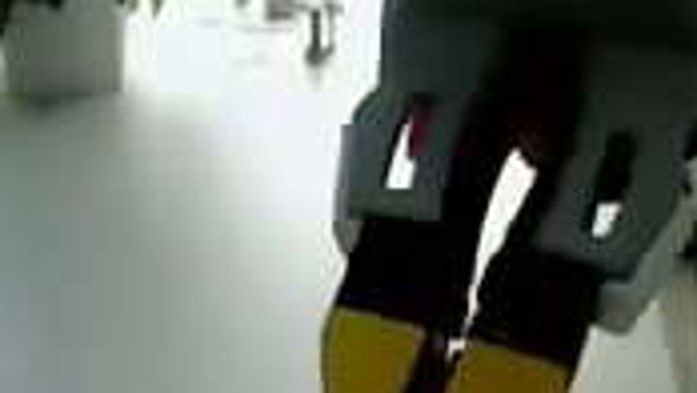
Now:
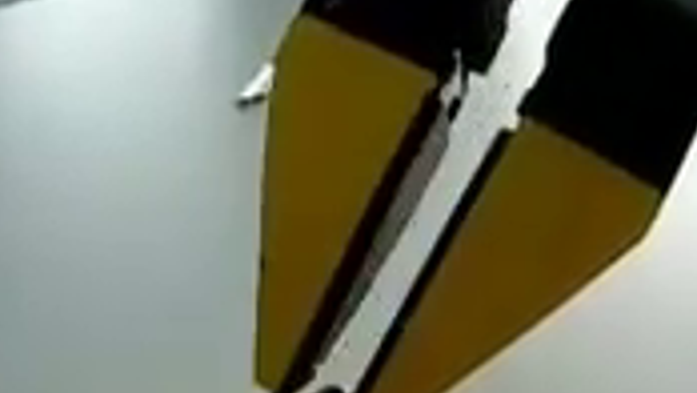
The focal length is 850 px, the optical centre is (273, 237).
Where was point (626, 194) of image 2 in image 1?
moved
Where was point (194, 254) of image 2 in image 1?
out of view
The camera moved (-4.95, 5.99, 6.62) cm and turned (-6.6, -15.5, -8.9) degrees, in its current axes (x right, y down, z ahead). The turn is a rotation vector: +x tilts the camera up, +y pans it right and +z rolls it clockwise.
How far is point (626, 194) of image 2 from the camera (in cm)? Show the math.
Same point in image 1: it moved, so can't triangulate
Depth ≈ 9.5 cm
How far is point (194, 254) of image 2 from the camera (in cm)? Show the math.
Same point in image 1: out of view, so can't triangulate
Depth ≈ 24.9 cm
